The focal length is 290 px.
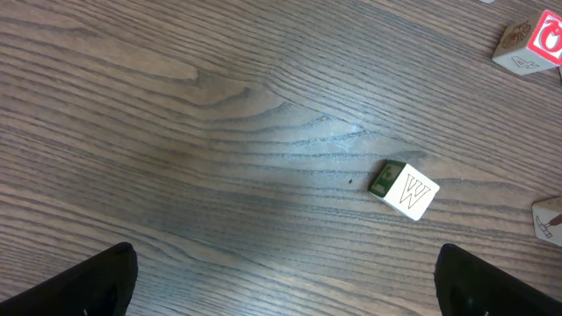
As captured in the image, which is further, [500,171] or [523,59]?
[500,171]

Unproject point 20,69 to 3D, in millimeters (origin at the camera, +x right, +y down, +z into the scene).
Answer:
(-181, -62, 195)

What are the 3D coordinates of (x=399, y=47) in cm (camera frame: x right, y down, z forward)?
(9.1, -8.6, 22.0)

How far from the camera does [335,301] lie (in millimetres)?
228

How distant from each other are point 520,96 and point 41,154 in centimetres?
37.0

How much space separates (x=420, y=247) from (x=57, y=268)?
278 mm

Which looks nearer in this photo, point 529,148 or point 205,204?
point 205,204

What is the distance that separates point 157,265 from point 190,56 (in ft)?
0.51

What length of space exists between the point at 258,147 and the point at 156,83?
0.283 ft

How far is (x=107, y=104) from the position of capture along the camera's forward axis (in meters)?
0.20

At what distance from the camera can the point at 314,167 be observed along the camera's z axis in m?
0.22

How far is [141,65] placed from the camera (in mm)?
203

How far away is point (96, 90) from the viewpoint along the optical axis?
20.1cm

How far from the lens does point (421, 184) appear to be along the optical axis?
0.643ft

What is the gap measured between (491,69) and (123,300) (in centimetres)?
28.4

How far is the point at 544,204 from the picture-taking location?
237mm

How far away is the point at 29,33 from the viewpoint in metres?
0.20

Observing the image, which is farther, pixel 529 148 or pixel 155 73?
pixel 529 148

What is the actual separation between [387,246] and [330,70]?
0.15 m

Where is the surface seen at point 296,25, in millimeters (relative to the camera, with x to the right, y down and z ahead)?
(11, -99, 211)

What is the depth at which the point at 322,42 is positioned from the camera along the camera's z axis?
214mm
